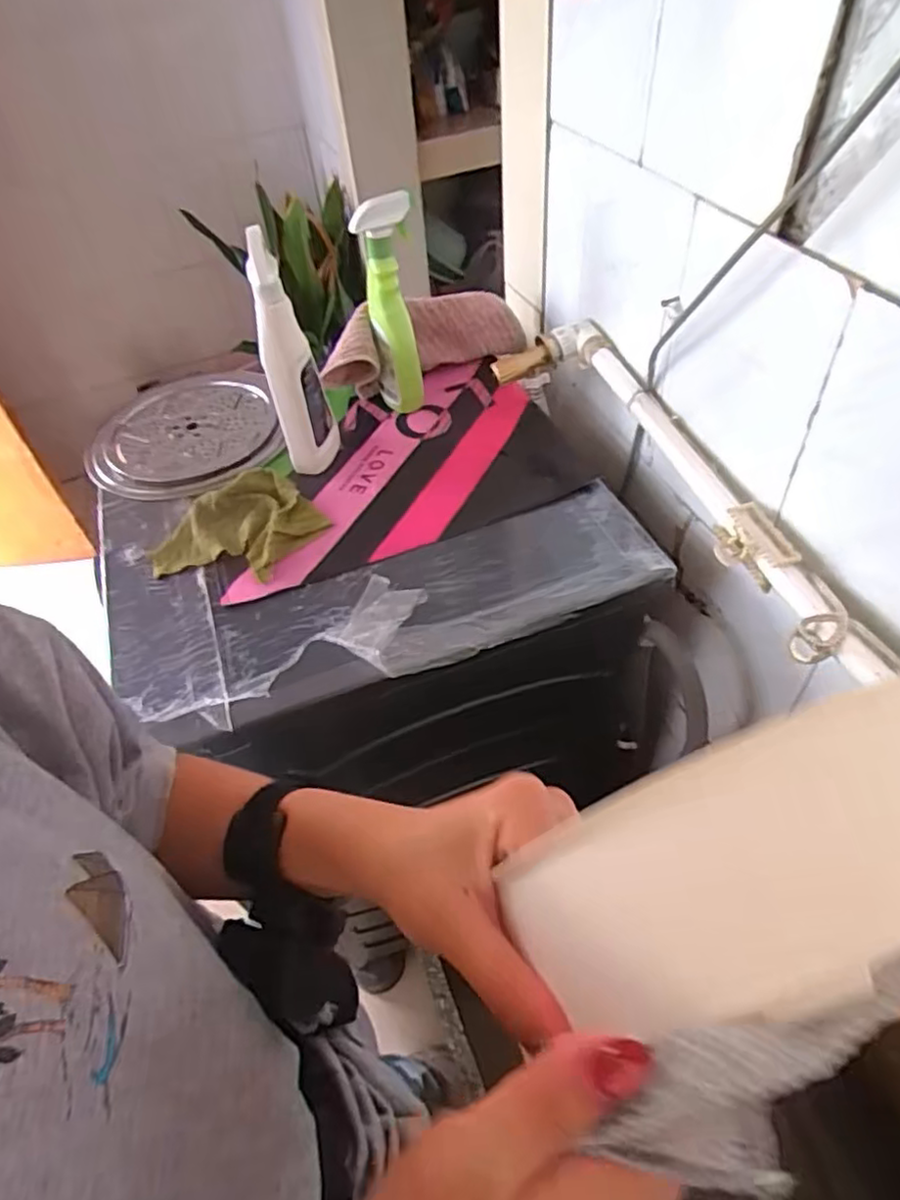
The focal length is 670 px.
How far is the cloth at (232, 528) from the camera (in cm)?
73.7
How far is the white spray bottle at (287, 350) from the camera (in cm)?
72.6
